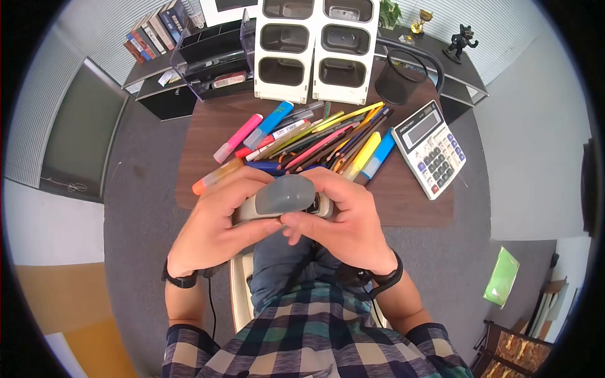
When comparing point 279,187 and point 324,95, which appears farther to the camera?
point 324,95

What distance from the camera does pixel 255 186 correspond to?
7.80 inches

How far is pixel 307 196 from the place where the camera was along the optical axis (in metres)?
0.167

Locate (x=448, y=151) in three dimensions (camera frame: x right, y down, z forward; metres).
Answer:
(0.314, -0.079, 0.321)

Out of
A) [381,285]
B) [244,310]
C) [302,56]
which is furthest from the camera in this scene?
[244,310]

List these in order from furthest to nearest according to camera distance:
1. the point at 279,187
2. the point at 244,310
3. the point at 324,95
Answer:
the point at 244,310 > the point at 324,95 > the point at 279,187

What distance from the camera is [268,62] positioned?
367 mm

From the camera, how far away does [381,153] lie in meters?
0.328

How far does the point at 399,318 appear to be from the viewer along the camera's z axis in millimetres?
263

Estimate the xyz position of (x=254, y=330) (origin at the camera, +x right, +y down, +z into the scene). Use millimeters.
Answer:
(-82, 249, 264)

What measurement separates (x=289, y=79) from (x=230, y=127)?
169mm

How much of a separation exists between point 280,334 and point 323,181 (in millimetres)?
260

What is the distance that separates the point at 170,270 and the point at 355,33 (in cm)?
54.0

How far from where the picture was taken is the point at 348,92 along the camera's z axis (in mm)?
326

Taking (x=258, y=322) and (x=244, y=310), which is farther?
(x=244, y=310)

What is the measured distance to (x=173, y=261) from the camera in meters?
0.183

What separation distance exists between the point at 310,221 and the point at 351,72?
0.362 m

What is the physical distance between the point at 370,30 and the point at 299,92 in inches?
7.14

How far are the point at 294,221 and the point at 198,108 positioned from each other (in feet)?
1.174

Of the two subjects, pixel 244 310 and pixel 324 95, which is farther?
pixel 244 310

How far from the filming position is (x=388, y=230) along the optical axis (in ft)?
3.461

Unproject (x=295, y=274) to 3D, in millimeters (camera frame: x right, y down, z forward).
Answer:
(-15, 222, 464)

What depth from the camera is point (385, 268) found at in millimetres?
203
